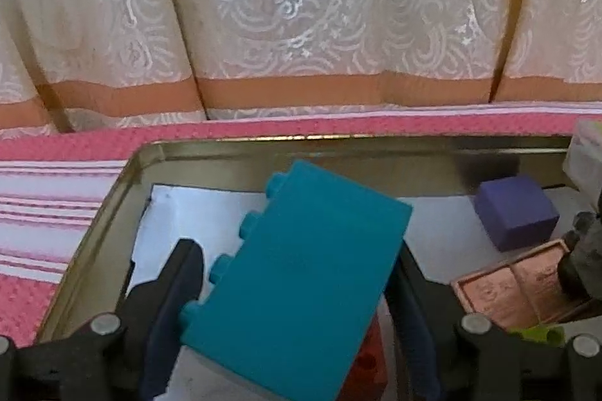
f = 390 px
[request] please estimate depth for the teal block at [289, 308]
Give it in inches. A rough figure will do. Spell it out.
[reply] three inches
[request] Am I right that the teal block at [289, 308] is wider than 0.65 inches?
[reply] yes
